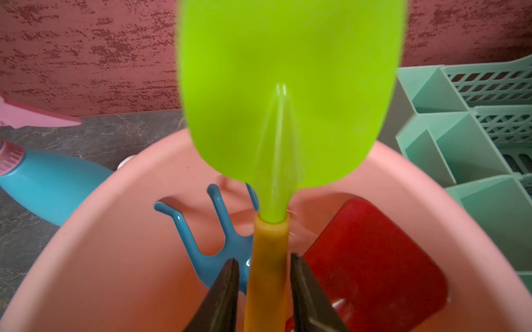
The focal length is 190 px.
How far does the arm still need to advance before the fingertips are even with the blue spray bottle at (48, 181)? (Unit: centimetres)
9.7 cm.
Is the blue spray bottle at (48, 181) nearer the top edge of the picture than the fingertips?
Yes.
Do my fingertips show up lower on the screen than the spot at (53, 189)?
Yes.
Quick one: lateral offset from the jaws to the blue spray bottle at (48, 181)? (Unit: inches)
Left: 8.7 in.
